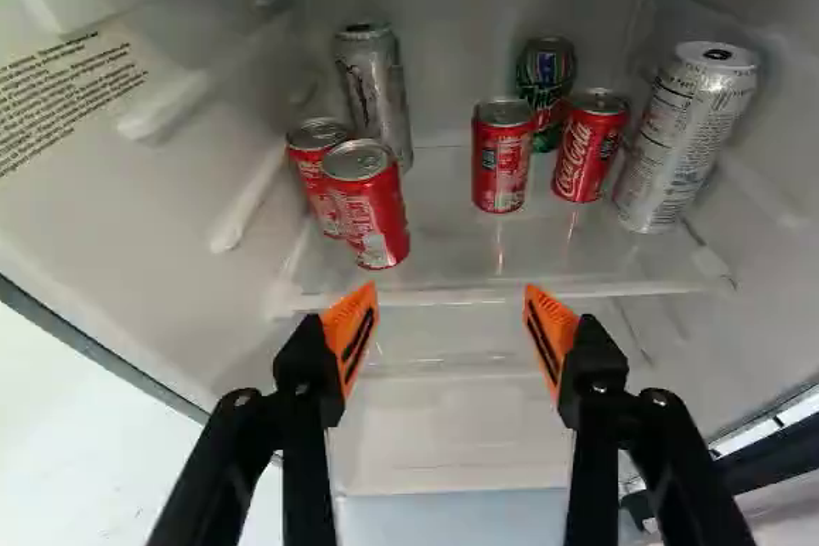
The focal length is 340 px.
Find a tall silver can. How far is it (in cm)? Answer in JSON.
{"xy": [367, 47], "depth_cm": 30.8}
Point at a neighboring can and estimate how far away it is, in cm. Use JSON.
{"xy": [702, 89], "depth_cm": 23.1}
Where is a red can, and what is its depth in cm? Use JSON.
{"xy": [596, 111], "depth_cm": 29.9}
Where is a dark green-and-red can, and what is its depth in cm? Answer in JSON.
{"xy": [545, 64], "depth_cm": 35.7}
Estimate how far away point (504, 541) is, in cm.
45.0
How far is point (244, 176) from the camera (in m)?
0.259
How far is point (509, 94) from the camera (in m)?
0.428
